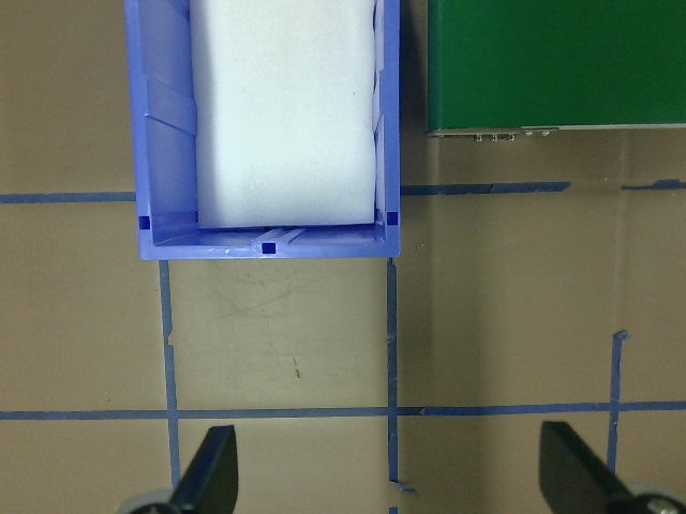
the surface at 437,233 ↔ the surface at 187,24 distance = 313 mm.
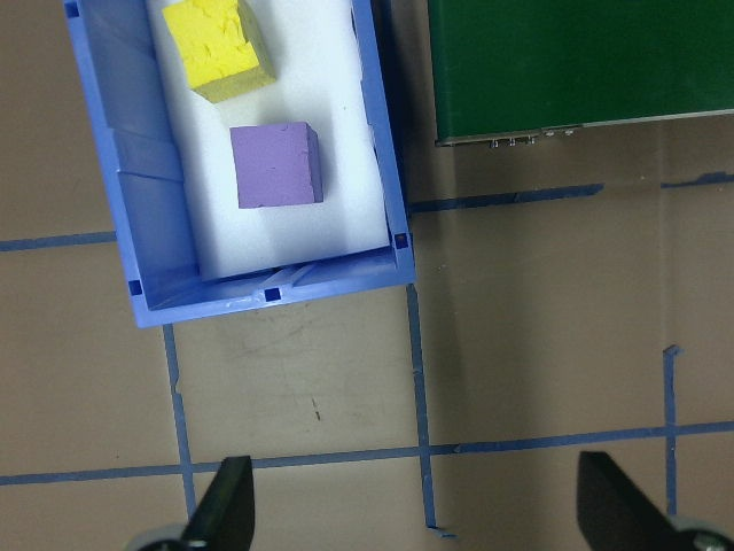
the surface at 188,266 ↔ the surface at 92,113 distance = 141 mm.
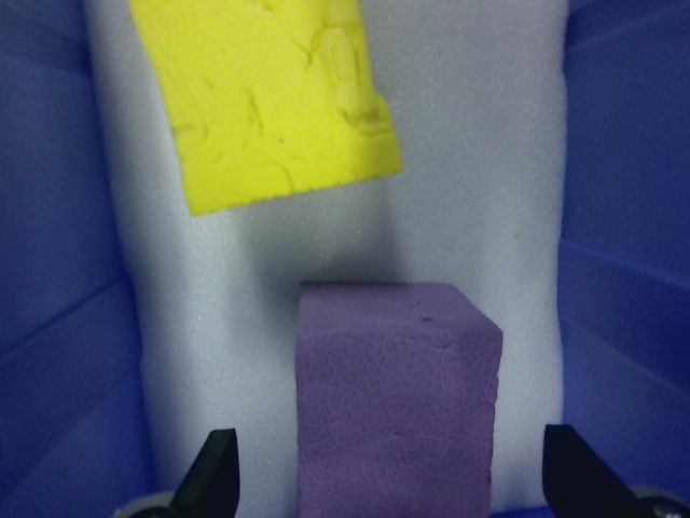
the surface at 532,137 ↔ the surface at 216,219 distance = 122 mm.
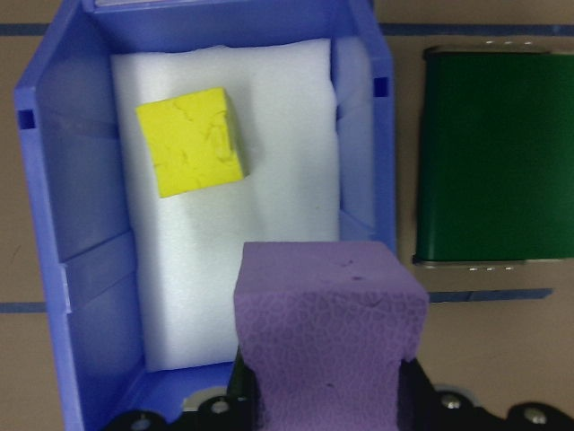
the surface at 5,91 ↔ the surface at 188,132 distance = 191 mm.
